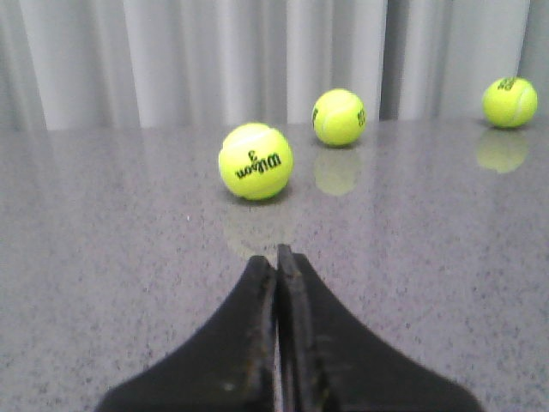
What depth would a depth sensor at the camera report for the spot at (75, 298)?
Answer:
0.271 metres
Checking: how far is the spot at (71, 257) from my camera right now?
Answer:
0.317 metres
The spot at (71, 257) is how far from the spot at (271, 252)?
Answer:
0.150 metres
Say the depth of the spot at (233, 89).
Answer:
0.645 metres
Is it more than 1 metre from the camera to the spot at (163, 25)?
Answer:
no
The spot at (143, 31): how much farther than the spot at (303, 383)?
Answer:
0.535 metres
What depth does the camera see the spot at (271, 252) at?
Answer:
0.313 metres
